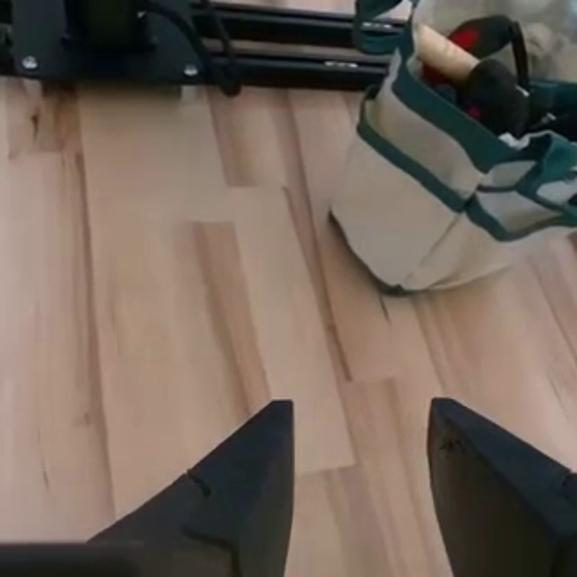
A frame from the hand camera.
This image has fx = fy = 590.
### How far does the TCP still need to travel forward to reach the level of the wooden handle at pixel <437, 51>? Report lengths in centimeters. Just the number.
23.9

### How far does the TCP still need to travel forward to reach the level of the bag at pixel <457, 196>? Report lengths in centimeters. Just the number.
20.7

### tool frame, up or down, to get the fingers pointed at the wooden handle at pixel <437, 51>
up

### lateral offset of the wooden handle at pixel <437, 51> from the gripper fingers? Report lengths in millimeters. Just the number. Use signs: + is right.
54

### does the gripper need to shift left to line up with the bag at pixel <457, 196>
no

